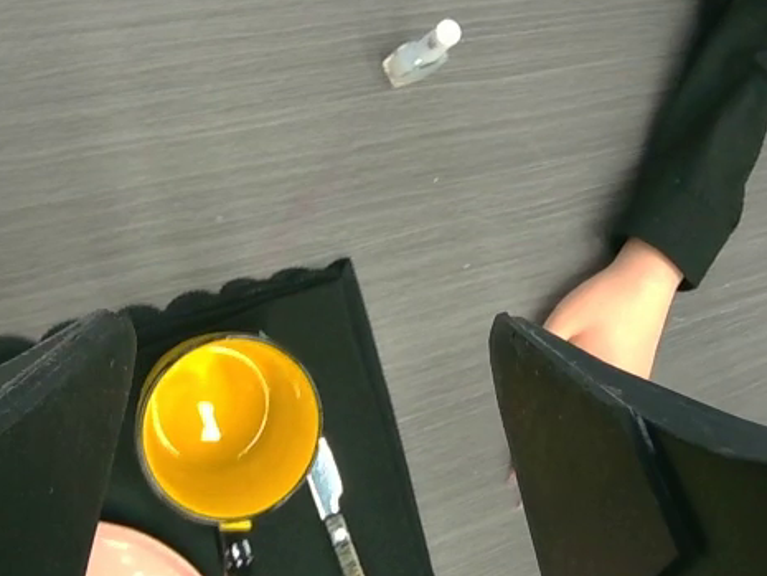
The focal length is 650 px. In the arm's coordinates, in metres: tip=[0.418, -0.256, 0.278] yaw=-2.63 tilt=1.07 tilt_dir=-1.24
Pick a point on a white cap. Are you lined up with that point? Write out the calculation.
White cap: at (449, 33)
Spot straight below the gripper: (208, 340)
Offset right in the picture ≈ 0.143 m
Offset up in the picture ≈ 0.185 m
Picture right, in the arm's axes = (cos(yaw), sin(yaw)) = (cos(-2.63), sin(-2.63)) = (-0.872, -0.490)
Picture up, in the arm's axes = (-sin(yaw), cos(yaw)) = (0.490, -0.872)
Move = offset right × picture right + offset up × picture up = 0.143 × (-0.872, -0.490) + 0.185 × (0.490, -0.872) = (-0.034, -0.231) m
Target = tip + move = (0.418, -0.256) + (-0.034, -0.231) = (0.384, -0.487) m
Distance to move = √((-0.034)² + (-0.231)²) = 0.233 m
Lined up (within 0.02 m)? 0.233 ≥ 0.02, so no
